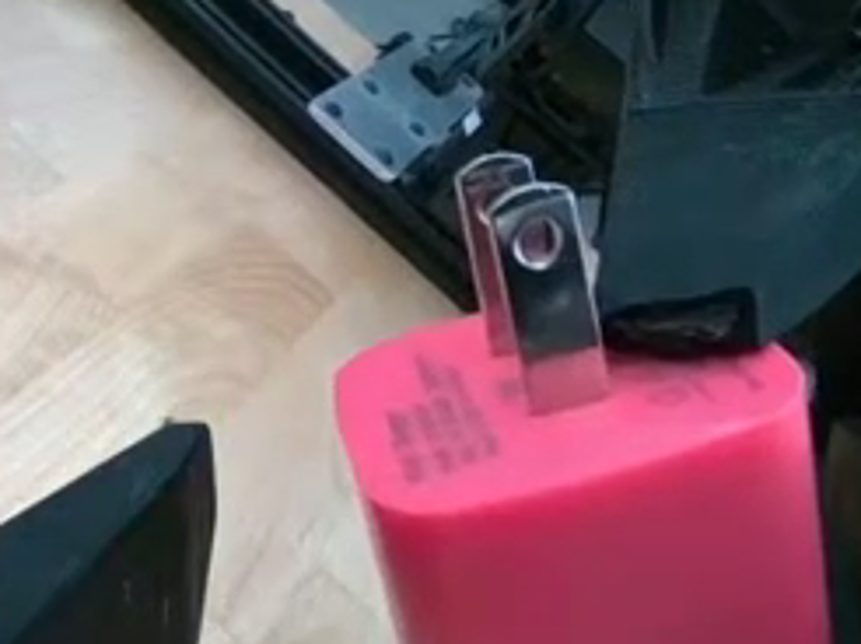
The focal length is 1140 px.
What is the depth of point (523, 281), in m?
0.087
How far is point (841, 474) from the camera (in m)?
0.105
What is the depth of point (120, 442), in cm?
31.9
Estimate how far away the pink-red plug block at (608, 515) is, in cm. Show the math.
Real span ≈ 3.3 cm
Edges: (376, 536), (815, 497)
Apparent span = √((815 − 376)² + (536 − 497)²) = 441 px
Distance from the camera = focal length × real span ÷ apparent span = 1140 × 3.3 ÷ 441 = 8.5 cm
